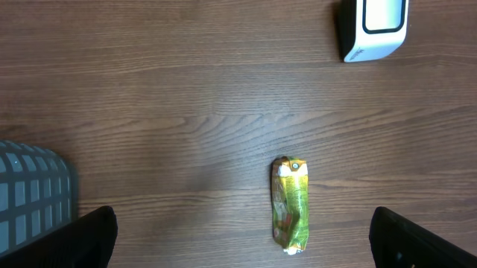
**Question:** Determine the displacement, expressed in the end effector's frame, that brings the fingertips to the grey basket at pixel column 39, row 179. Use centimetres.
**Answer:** 23.6 to the left, 9.9 down, 15.9 forward

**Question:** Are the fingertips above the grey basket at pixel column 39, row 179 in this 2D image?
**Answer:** no

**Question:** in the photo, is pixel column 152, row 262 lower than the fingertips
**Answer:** yes

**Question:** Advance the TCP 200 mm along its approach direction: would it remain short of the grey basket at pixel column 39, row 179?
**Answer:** no

